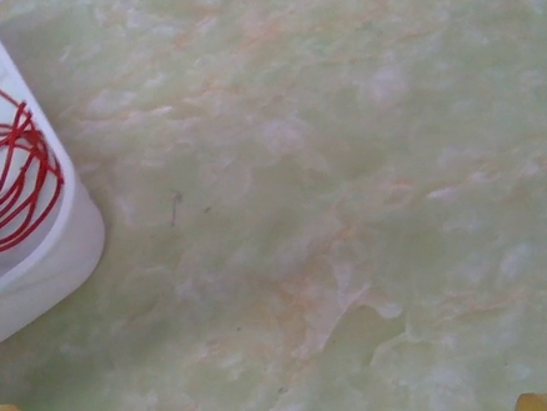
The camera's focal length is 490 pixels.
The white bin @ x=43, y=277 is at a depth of 257 mm.
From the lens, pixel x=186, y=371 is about 266 mm away.
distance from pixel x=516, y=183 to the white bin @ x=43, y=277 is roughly 270 mm
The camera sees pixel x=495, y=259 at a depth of 264 mm.
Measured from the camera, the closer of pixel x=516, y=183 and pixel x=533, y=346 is pixel x=533, y=346.
